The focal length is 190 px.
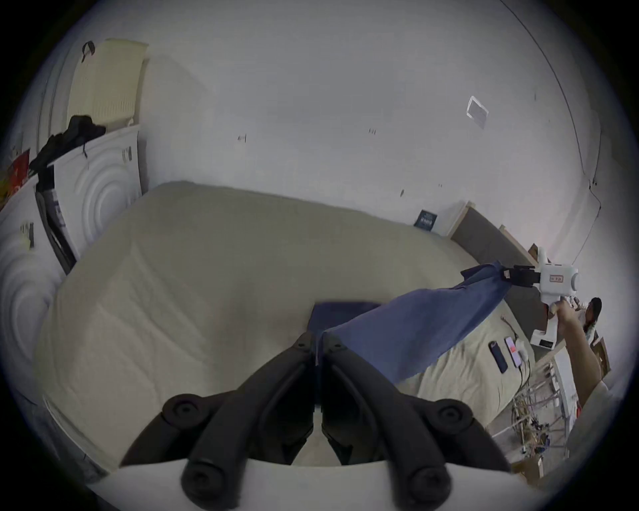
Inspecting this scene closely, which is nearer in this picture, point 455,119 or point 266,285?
point 266,285

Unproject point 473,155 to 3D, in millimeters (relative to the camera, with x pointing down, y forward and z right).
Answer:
(-709, 904, 1073)

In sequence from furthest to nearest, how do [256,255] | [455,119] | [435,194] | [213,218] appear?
1. [435,194]
2. [455,119]
3. [213,218]
4. [256,255]

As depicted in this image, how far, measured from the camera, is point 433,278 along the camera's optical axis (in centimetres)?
72.8

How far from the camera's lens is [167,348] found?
0.264 metres

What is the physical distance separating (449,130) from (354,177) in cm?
71.3

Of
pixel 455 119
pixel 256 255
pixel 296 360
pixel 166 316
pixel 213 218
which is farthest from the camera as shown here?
pixel 455 119

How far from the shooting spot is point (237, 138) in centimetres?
77.5

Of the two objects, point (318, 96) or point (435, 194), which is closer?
point (318, 96)

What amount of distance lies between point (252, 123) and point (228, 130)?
5.21 inches

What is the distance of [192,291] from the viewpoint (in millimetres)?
382

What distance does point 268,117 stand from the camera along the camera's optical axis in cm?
73.3

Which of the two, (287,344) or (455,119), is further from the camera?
(455,119)

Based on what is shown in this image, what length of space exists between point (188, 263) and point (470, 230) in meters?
1.601

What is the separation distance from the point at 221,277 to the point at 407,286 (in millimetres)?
609

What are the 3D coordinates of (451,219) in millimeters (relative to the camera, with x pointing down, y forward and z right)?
(-296, 1247, 1042)

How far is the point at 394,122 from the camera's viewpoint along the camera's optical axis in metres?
0.796

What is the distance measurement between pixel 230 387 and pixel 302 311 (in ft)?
0.790

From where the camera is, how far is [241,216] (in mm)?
694

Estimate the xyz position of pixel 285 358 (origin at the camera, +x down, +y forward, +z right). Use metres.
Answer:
(0.050, 0.082, -0.016)

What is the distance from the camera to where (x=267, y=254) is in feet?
1.852

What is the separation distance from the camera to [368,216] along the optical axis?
107.2 centimetres

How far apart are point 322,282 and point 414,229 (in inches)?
35.77
